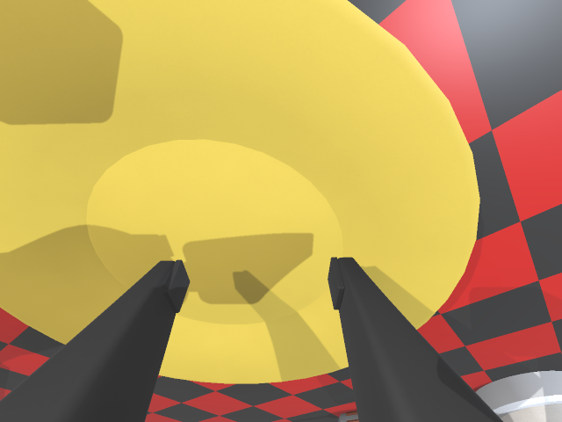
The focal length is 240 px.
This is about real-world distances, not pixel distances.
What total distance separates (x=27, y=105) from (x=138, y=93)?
3.3 centimetres

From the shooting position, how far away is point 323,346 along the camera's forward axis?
0.157 metres

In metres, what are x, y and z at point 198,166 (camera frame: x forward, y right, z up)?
(0.095, -0.032, 0.017)

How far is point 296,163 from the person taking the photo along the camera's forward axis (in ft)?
0.305

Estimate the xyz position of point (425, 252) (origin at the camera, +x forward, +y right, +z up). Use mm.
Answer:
(104, 62, -18)

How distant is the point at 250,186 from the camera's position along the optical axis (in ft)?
0.330

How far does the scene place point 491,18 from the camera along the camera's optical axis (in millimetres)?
71

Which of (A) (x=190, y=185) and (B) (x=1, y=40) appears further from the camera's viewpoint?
(A) (x=190, y=185)

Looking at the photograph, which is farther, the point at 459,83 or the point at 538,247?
the point at 538,247

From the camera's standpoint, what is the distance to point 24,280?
119 mm

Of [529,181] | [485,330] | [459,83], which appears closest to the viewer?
[459,83]

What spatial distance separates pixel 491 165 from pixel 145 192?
0.143m

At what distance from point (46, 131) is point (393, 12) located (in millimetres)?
116

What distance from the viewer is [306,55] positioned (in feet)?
0.203

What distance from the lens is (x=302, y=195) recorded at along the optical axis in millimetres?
103

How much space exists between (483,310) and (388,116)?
16.2 centimetres

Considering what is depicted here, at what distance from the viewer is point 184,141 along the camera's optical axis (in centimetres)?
9.0
